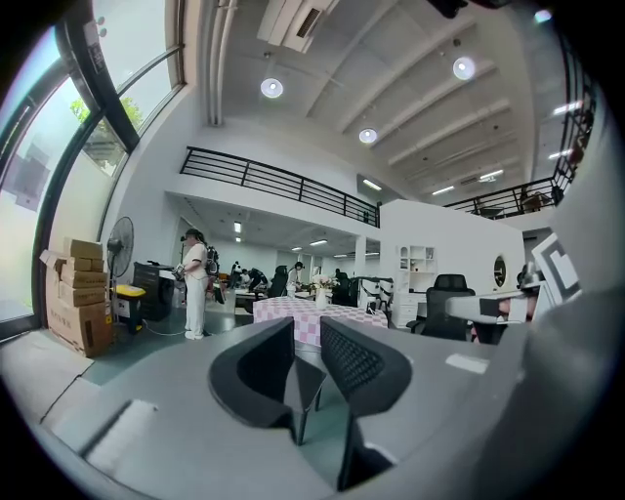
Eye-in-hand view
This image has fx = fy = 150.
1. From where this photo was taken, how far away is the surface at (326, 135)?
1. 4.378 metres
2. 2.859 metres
1
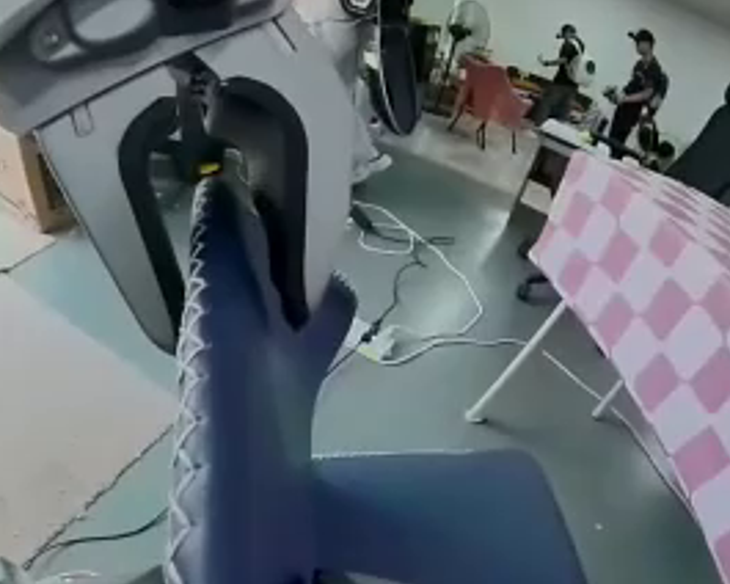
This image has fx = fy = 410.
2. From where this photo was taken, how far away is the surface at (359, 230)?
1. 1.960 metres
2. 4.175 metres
1
